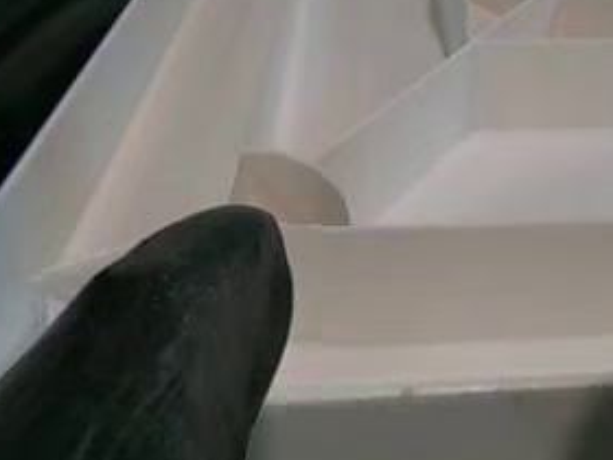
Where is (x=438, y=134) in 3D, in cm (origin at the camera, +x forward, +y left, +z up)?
(28.4, -4.3, 3.0)

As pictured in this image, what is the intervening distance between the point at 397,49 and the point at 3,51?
0.542ft

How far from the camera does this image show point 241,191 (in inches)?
9.61

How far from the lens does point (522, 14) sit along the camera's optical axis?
33.3cm

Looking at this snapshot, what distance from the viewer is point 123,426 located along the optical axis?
0.223ft

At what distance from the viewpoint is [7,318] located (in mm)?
164

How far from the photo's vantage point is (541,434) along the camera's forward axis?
16.0 centimetres

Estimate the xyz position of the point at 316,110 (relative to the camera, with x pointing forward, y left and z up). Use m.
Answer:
(0.333, -0.004, 0.044)

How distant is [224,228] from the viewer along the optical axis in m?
0.096

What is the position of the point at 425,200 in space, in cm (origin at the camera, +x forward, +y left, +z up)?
(27.0, -3.7, 0.9)

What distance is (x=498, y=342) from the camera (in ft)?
0.633

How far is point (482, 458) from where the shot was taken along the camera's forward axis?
0.164 meters

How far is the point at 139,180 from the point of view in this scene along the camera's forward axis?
25.2cm
